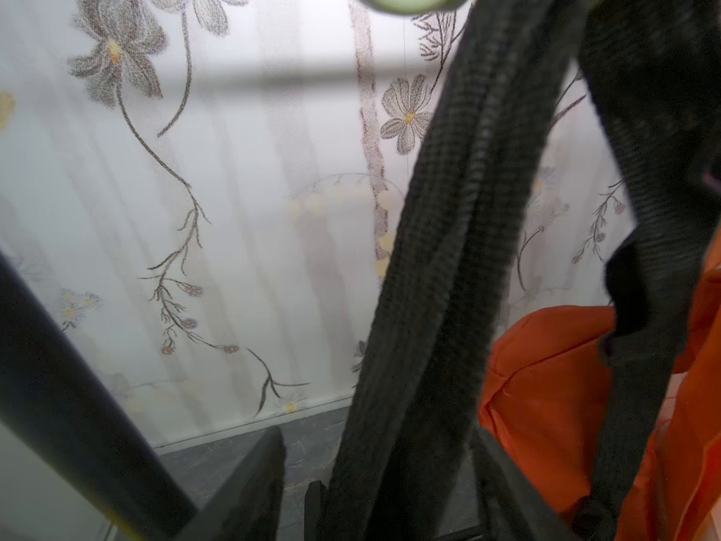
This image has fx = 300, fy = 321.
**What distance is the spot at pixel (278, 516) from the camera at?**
Roughly 9.7 cm.

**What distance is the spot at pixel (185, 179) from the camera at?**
Roughly 42.2 cm.

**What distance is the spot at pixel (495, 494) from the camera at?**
Roughly 7.6 cm.

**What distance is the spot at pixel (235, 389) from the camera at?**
Roughly 61.7 cm.

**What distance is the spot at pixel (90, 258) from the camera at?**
Roughly 44.5 cm.

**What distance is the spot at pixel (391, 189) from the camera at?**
Roughly 49.5 cm.

